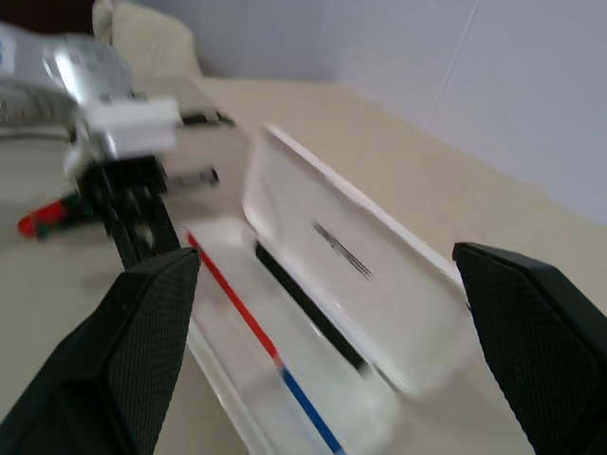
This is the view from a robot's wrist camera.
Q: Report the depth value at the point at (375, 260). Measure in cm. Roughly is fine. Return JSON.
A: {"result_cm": 24}
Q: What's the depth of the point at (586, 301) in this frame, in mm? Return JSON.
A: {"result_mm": 66}
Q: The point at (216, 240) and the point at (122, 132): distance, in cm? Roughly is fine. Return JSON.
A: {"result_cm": 14}
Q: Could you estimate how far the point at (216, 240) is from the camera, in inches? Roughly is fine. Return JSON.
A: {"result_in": 13}
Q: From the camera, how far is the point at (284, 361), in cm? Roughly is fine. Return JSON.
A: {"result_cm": 25}
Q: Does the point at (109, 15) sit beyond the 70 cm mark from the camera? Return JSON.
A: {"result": true}
